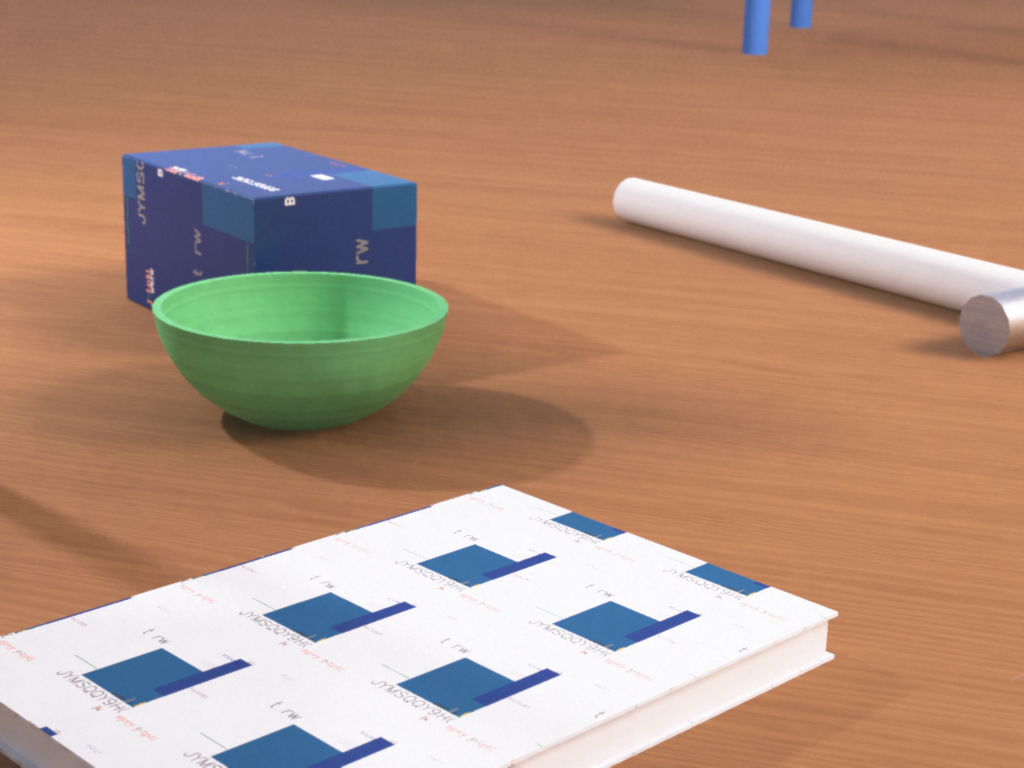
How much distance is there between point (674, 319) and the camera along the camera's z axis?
0.80 metres

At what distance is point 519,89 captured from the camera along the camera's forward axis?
158.9 cm

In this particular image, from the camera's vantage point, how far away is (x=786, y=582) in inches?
19.87

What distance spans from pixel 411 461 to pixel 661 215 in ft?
1.33

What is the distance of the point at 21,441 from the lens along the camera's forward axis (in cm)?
60.6

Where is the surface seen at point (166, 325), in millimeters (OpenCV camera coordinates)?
(-120, -20, 608)

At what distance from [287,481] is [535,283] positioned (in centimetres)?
30.5

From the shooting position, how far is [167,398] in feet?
2.16

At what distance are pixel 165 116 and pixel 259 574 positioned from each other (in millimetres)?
956

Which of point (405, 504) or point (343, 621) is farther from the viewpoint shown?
point (405, 504)

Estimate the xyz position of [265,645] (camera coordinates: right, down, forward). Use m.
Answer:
(-0.060, 0.063, 0.424)

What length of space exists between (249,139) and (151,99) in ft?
0.75

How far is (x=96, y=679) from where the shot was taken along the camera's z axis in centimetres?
40.4

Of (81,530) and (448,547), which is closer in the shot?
(448,547)

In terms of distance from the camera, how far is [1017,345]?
0.75 metres

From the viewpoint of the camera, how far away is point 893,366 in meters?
0.73

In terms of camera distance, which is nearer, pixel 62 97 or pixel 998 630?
pixel 998 630
